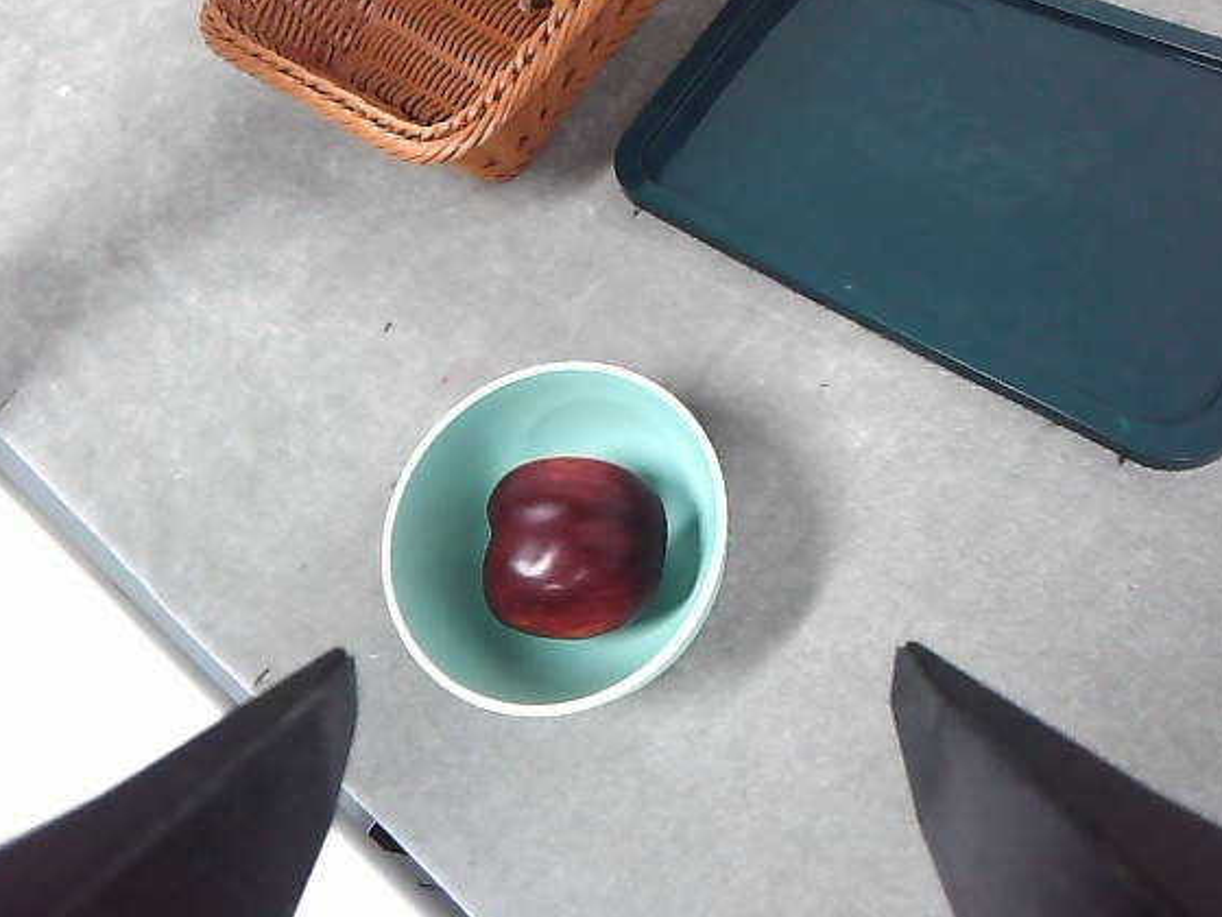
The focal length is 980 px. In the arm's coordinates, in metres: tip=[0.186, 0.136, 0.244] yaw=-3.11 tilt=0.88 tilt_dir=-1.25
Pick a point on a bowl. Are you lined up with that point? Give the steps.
Bowl: at (566, 407)
Going straight down, the gripper lands at: (845, 835)
Gap right in the picture ~ -0.083 m
Gap up in the picture ~ 0.145 m
Picture right, in the arm's axes = (cos(yaw), sin(yaw)) = (cos(-3.11), sin(-3.11)) = (-1.000, -0.032)
Picture up, in the arm's axes = (-sin(yaw), cos(yaw)) = (0.032, -1.000)
Move = gap right * picture right + gap up * picture up = -0.083 * (-1.000, -0.032) + 0.145 * (0.032, -1.000) = (0.088, -0.142) m
Goal = tip + move = (0.186, 0.136) + (0.088, -0.142) = (0.274, -0.006) m
Distance to move = sqrt(0.088**2 + (-0.142)**2) = 0.167 m
Lined up (within 0.02 m)? 0.167 >= 0.02, so no
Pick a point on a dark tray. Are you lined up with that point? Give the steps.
Dark tray: at (1039, 182)
Going straight down, the gripper lands at: (845, 835)
Gap right in the picture ~ 0.095 m
Gap up in the picture ~ 0.227 m
Picture right, in the arm's axes = (cos(yaw), sin(yaw)) = (cos(-3.11), sin(-3.11)) = (-1.000, -0.032)
Picture up, in the arm's axes = (-sin(yaw), cos(yaw)) = (0.032, -1.000)
Move = gap right * picture right + gap up * picture up = 0.095 * (-1.000, -0.032) + 0.227 * (0.032, -1.000) = (-0.088, -0.230) m
Goal = tip + move = (0.186, 0.136) + (-0.088, -0.230) = (0.098, -0.094) m
Distance to move = sqrt((-0.088)**2 + (-0.230)**2) = 0.246 m
Lined up (within 0.02 m)? 0.246 >= 0.02, so no
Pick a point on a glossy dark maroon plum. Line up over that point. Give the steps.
Glossy dark maroon plum: at (574, 555)
Going straight down, the gripper lands at: (845, 835)
Gap right in the picture ~ -0.071 m
Gap up in the picture ~ 0.080 m
Picture right, in the arm's axes = (cos(yaw), sin(yaw)) = (cos(-3.11), sin(-3.11)) = (-1.000, -0.032)
Picture up, in the arm's axes = (-sin(yaw), cos(yaw)) = (0.032, -1.000)
Move = gap right * picture right + gap up * picture up = -0.071 * (-1.000, -0.032) + 0.080 * (0.032, -1.000) = (0.074, -0.078) m
Goal = tip + move = (0.186, 0.136) + (0.074, -0.078) = (0.260, 0.058) m
Distance to move = sqrt(0.074**2 + (-0.078)**2) = 0.108 m
Lined up already (within 0.02 m)? 0.108 >= 0.02, so no
